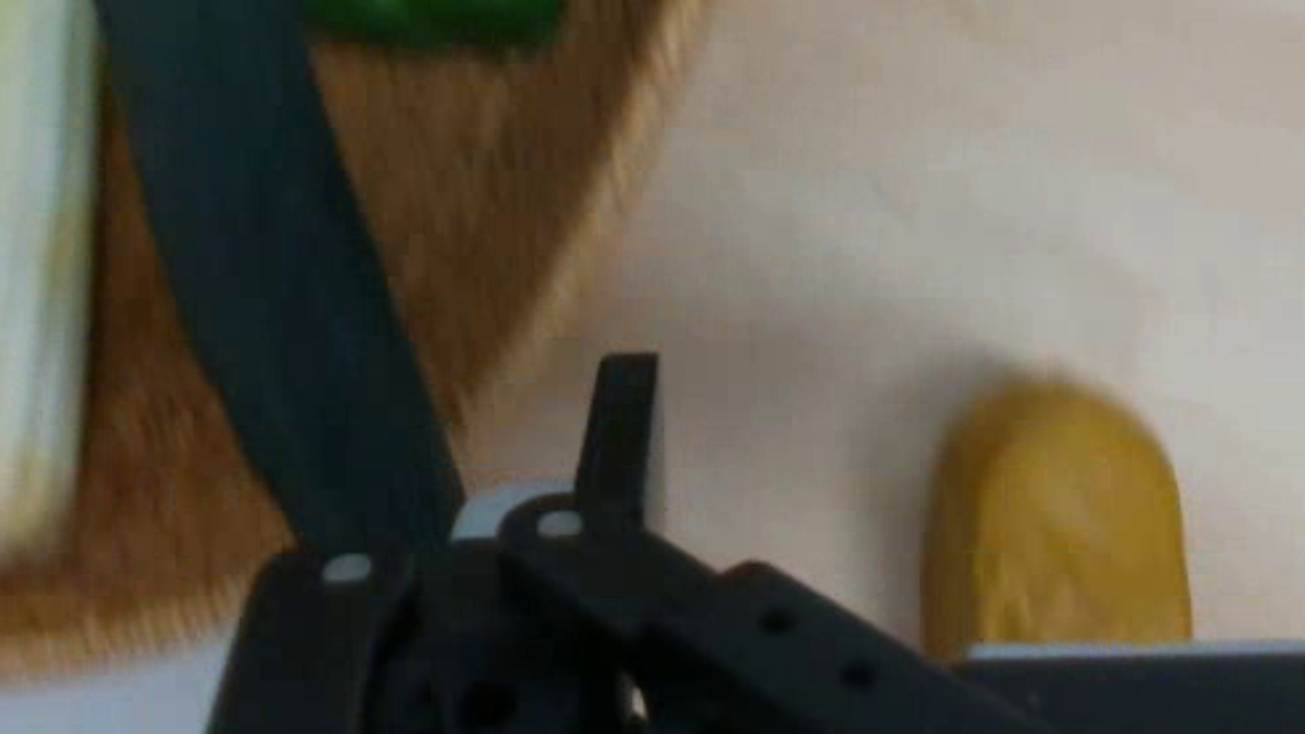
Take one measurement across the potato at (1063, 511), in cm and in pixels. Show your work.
Actual size ≈ 5.9 cm
Edges: (924, 523), (1179, 502)
Size in the image = √((1179 - 924)² + (523 - 502)²) = 256 px
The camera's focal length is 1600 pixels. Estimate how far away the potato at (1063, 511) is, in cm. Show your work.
Depth = focal length × actual size / size in the image = 1600 × 5.9 / 256 = 36.9 cm
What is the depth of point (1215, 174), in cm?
41.1
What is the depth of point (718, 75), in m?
0.42
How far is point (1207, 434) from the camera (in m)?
0.40
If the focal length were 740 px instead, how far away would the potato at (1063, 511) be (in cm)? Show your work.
Depth = focal length × actual size / size in the image = 740 × 5.9 / 256 = 17.1 cm
